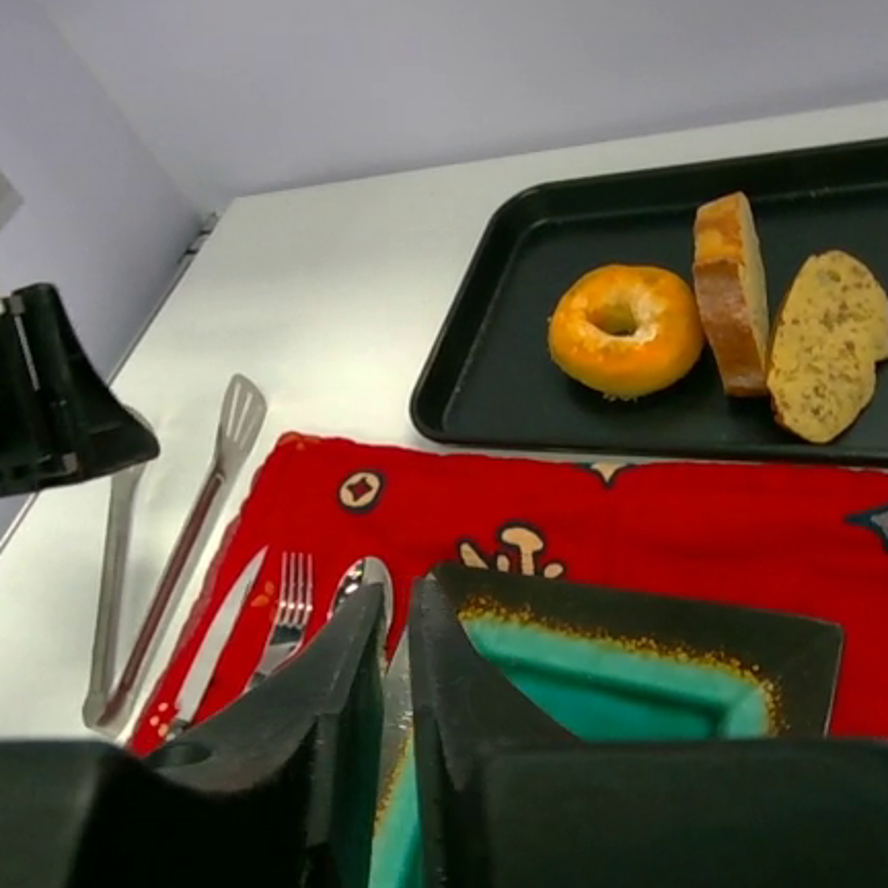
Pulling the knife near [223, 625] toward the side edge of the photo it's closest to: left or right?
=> Left.
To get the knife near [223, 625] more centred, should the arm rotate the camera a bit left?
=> Yes.
